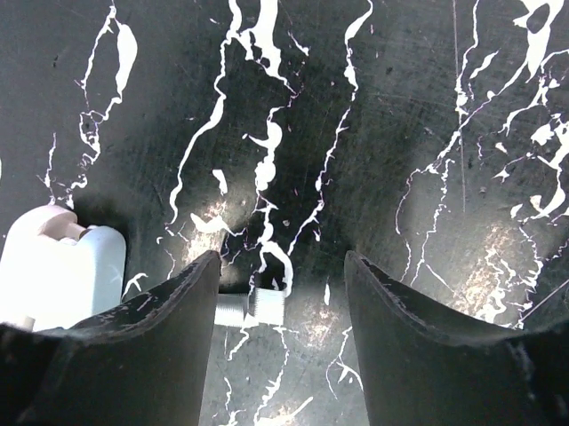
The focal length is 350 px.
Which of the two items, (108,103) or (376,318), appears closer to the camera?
(376,318)

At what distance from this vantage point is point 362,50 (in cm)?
13.3

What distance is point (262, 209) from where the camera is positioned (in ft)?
0.499

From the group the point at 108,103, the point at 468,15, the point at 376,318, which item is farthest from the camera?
the point at 108,103

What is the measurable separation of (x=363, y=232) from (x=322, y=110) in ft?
0.176

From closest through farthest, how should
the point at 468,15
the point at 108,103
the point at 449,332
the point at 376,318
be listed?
the point at 449,332 → the point at 376,318 → the point at 468,15 → the point at 108,103

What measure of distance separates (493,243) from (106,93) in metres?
0.176

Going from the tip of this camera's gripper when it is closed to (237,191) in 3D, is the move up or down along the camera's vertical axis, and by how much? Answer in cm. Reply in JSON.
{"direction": "up", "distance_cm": 3.0}

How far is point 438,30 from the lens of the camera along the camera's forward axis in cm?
12.9

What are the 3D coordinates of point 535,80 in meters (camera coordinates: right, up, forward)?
(0.093, 0.051, 0.129)

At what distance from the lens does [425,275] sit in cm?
15.1

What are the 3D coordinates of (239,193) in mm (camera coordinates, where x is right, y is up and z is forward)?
(-21, 10, 151)

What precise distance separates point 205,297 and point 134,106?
8.8 cm

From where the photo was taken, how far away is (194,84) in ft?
0.468

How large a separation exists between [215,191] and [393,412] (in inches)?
4.20

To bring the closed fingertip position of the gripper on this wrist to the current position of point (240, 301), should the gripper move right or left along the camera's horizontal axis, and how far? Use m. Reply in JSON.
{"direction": "left", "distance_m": 0.020}

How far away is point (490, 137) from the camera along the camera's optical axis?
135mm

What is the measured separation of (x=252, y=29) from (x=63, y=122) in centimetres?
9.2

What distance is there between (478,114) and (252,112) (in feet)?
0.293

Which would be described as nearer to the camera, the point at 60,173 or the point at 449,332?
the point at 449,332

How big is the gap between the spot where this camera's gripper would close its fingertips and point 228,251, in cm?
2.7

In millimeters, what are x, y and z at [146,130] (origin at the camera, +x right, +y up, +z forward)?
(-61, 37, 149)

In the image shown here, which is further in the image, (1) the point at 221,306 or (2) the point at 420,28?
(1) the point at 221,306

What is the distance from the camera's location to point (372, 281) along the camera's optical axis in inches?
4.18

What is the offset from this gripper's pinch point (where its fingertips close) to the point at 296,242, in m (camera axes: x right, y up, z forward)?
(0.005, 0.008, 0.005)

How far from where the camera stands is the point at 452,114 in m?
0.135

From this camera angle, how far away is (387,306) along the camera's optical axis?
88mm
